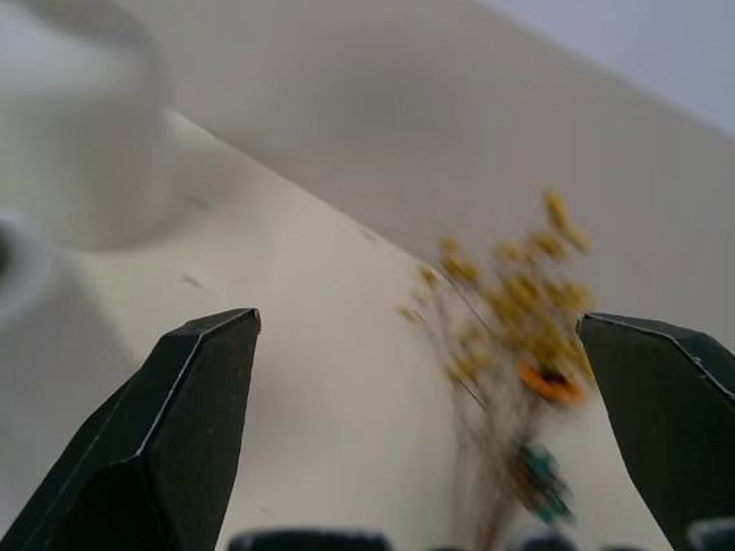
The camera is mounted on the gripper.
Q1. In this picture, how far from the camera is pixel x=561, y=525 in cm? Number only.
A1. 27

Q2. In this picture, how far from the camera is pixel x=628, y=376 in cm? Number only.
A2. 9

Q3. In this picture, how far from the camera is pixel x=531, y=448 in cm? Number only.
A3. 29

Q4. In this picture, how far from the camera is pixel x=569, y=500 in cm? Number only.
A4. 27

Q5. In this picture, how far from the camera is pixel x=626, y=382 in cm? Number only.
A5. 9

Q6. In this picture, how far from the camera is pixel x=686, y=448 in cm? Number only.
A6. 7

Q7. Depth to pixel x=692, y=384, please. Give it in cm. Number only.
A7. 7

